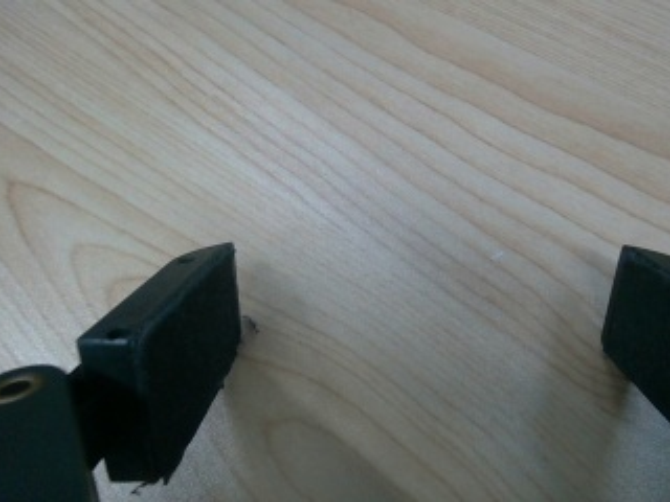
[request] does the spot at (x=149, y=367) sit closer to the lens than the spot at (x=300, y=473) does
[reply] yes
[request] From this vantage point, how far off is the spot at (x=227, y=231)?
[reply] about 12.0 cm
[request] Can you tell me which is farther away, the spot at (x=453, y=383) or the spot at (x=128, y=145)?
[reply] the spot at (x=128, y=145)
[request] what depth is the spot at (x=289, y=95) at
[reply] about 13.9 cm
[request] Estimate how far from the lens the spot at (x=614, y=44) is.
[reply] about 13.8 cm
